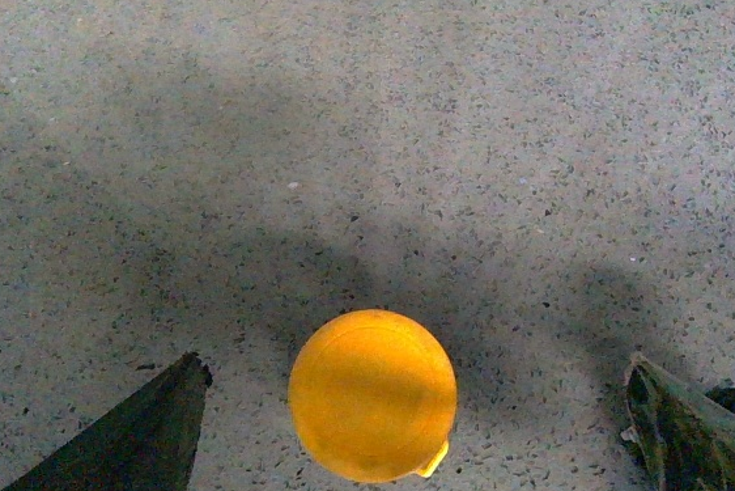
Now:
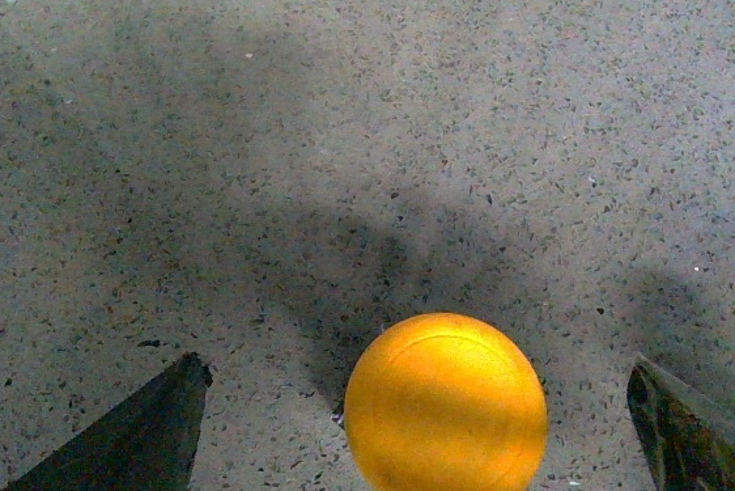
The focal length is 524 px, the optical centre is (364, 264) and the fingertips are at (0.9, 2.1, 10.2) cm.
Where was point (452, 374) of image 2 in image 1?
[372, 358]
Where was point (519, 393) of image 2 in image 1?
[429, 369]
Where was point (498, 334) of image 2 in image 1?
[413, 324]
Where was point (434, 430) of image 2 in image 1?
[359, 403]
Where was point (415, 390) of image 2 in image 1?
[341, 373]
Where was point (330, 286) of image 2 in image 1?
[301, 303]
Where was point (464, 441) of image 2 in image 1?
[384, 411]
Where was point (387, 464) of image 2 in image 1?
[319, 439]
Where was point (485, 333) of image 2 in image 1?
[401, 323]
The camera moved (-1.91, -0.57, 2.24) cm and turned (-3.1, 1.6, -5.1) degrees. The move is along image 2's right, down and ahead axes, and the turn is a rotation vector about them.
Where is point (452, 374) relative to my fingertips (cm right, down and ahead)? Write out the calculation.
In image 1: (372, 358)
Lens distortion: small
Corrected for the turn = (372, 358) rotated by (3.1, -1.6, 5.1) degrees = (350, 329)
Disparity in x = 350 − 452 = -102 px
Pixels from centre = 350 − 364 = -14 px
Depth = (focal length × move right − pixels from centre × move ahead) ÷ disparity = (524 × (-1.91) − (-14) × 2.24) ÷ (-102) = (-1000.84 − (-31.36)) ÷ (-102) = -969.48 ÷ (-102) = 9.5 cm
Right of the camera = (x − centre x) × depth ÷ focal length = (452 − 364) × 9.5 ÷ 524 = 1.6 cm
Down from the camera = (y − centre y) × depth ÷ focal length = (374 − 264) × 9.5 ÷ 524 = 2.0 cm
From the fingertips = (right, down, depth) − fingertips = (1.6, 2.0, 9.5) − (0.9, 2.1, 10.2) = (0.7, -0.1, -0.7) cm
Between the fingers? yes
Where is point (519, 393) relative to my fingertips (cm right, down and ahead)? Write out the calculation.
In image 1: (429, 369)
Lens distortion: small
Corrected for the turn = (429, 369) rotated by (3.1, -1.6, 5.1) degrees = (405, 344)
Disparity in x = 405 − 519 = -114 px
Pixels from centre = 405 − 364 = 41 px
Depth = (focal length × move right − pixels from centre × move ahead) ÷ disparity = (524 × (-1.91) − 41 × 2.24) ÷ (-114) = (-1000.84 − 91.84) ÷ (-114) = -1092.68 ÷ (-114) = 9.6 cm
Right of the camera = (x − centre x) × depth ÷ focal length = (519 − 364) × 9.6 ÷ 524 = 2.8 cm
Down from the camera = (y − centre y) × depth ÷ focal length = (393 − 264) × 9.6 ÷ 524 = 2.4 cm
From the fingertips = (right, down, depth) − fingertips = (2.8, 2.4, 9.6) − (0.9, 2.1, 10.2) = (1.9, 0.3, -0.6) cm
Between the fingers? yes
